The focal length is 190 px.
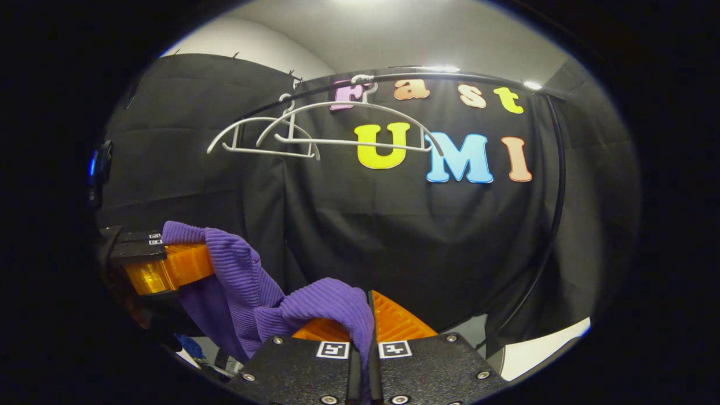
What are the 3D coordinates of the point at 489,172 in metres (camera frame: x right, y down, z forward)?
(0.681, -0.182, 0.799)

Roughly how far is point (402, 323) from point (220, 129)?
1200mm

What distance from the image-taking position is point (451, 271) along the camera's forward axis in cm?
82.3

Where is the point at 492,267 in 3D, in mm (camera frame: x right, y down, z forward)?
(730, 401, 772)

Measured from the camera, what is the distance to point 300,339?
68mm

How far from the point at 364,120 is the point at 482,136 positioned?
28.28 inches

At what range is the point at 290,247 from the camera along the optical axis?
1.093 m

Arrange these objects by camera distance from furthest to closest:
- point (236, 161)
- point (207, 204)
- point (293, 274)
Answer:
point (293, 274)
point (236, 161)
point (207, 204)

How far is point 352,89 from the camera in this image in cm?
106.9

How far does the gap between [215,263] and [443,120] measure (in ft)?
3.841

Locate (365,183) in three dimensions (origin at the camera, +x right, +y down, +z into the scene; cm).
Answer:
(3.1, -11.6, 98.2)

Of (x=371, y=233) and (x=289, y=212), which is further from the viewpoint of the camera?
(x=289, y=212)

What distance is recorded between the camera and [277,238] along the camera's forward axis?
101.3 cm

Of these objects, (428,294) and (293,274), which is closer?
(428,294)

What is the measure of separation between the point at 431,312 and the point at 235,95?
1.932 m

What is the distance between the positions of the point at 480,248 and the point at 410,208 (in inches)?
17.85

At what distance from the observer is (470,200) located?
2.681ft

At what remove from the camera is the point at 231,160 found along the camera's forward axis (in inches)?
33.92

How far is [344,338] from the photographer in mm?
79

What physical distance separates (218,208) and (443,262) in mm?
1240

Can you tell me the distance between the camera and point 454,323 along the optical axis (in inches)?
33.66

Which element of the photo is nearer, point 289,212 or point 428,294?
point 428,294

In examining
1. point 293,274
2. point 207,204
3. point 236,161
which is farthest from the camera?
point 293,274
